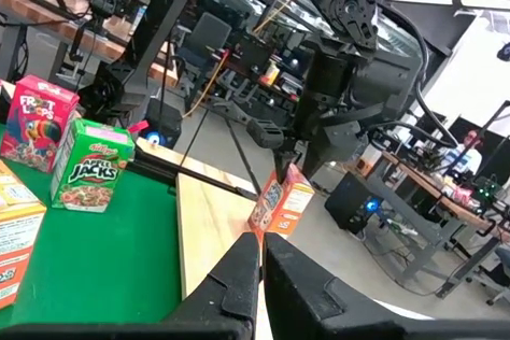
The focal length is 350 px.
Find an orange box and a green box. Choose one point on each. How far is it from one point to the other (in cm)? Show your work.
Orange box: pixel (284, 199), depth ≈ 54.4 cm
Green box: pixel (96, 152), depth ≈ 44.8 cm
Gap across the image ≈ 26.2 cm
Depth gap = 54.4 − 44.8 = 9.6 cm
Straight-line distance = √(gap across the image² + depth gap²) = √(26.2² + 9.6²) = 27.9 cm
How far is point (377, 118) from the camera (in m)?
0.447
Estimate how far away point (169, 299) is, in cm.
43.7
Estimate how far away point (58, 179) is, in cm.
46.4
